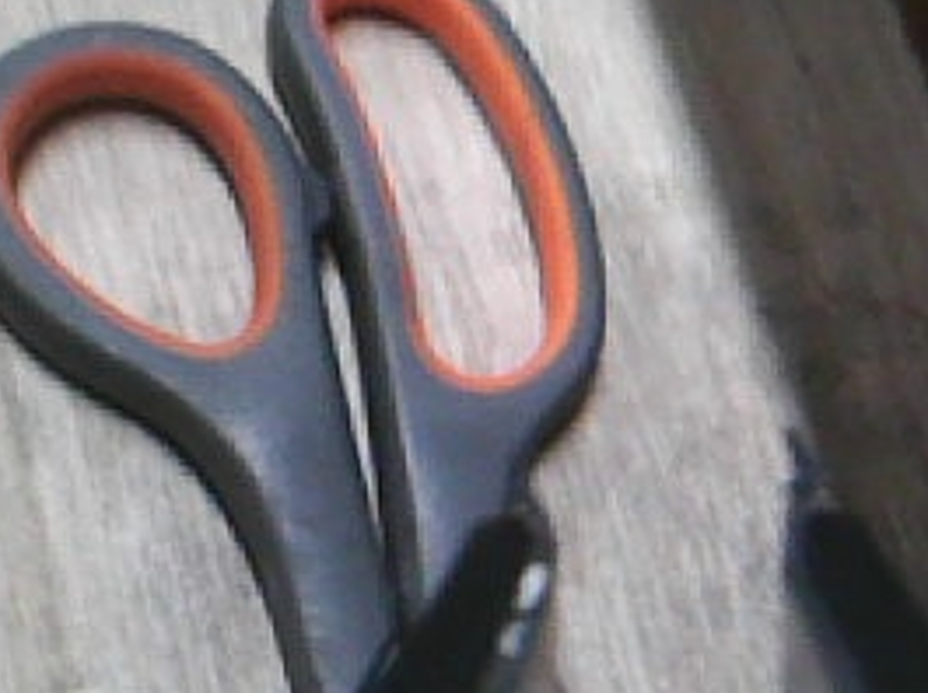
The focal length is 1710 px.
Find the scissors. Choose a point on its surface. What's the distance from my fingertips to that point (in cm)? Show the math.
Where the fingertips would meet: pixel (706, 635), depth ≈ 11.7 cm
Scissors: pixel (250, 407), depth ≈ 19.8 cm
Forward = object depth - fingertip depth = 19.8 - 11.7 = 8.1 cm
Right of the fingertips ≈ -5.2 cm
Down from the fingertips ≈ -0.4 cm
Total distance = √(forward² + right² + down²) = √(8.1² + (-5.2)² + (-0.4)²) = 9.6 cm
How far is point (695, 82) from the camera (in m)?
0.259
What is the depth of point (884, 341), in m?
0.250
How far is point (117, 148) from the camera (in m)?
0.217
